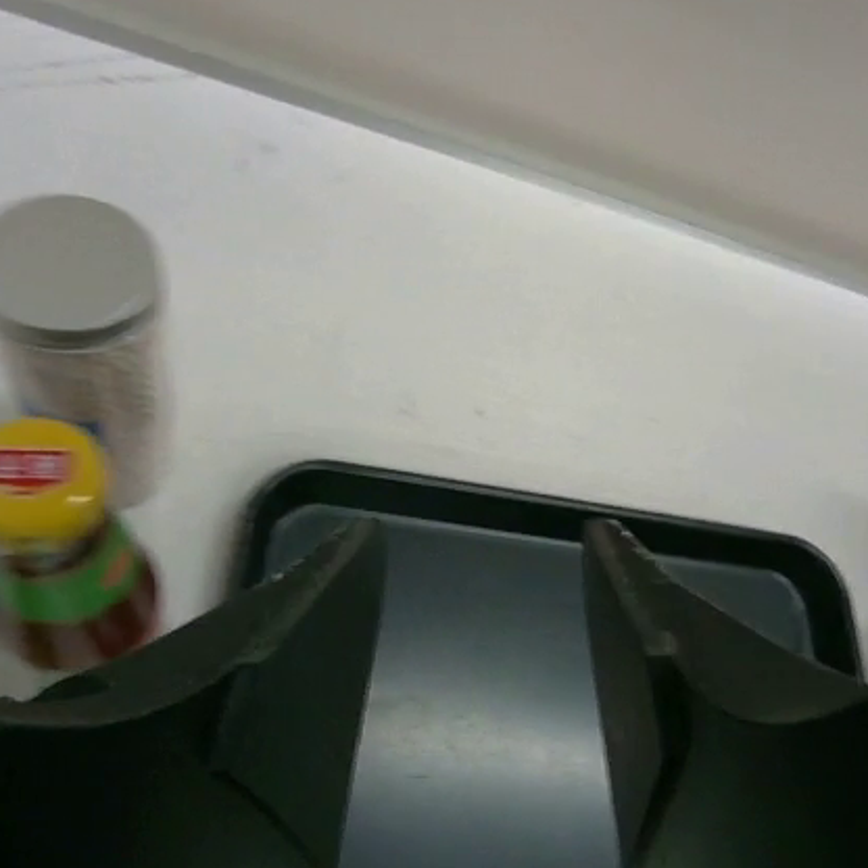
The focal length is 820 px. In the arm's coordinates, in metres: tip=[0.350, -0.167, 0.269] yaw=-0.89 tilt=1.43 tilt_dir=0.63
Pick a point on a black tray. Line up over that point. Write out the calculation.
Black tray: at (483, 821)
Spot straight below the gripper: (293, 764)
Gap right in the image ≈ 0.088 m
Gap up in the image ≈ -0.020 m
Image right, in the arm's axes = (cos(yaw), sin(yaw)) = (cos(-0.89), sin(-0.89)) = (0.629, -0.777)
Image up, in the arm's axes = (-sin(yaw), cos(yaw)) = (0.777, 0.629)
Move = gap right × image right + gap up × image up = 0.088 × (0.629, -0.777) + (-0.020) × (0.777, 0.629) = (0.040, -0.081) m
Target = tip + move = (0.350, -0.167) + (0.040, -0.081) = (0.390, -0.248) m
Distance to move = √(0.040² + (-0.081)²) = 0.090 m
Lined up before the move (within 0.02 m)? 0.090 ≥ 0.02, so no
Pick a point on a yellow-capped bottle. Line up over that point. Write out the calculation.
Yellow-capped bottle: at (74, 591)
Spot straight below the gripper: (293, 764)
Gap right in the image ≈ -0.082 m
Gap up in the image ≈ 0.018 m
Image right, in the arm's axes = (cos(yaw), sin(yaw)) = (cos(-0.89), sin(-0.89)) = (0.629, -0.777)
Image up, in the arm's axes = (-sin(yaw), cos(yaw)) = (0.777, 0.629)
Move = gap right × image right + gap up × image up = -0.082 × (0.629, -0.777) + 0.018 × (0.777, 0.629) = (-0.038, 0.075) m
Target = tip + move = (0.350, -0.167) + (-0.038, 0.075) = (0.312, -0.092) m
Distance to move = √((-0.038)² + 0.075²) = 0.084 m
Lined up before the move (within 0.02 m)? 0.084 ≥ 0.02, so no
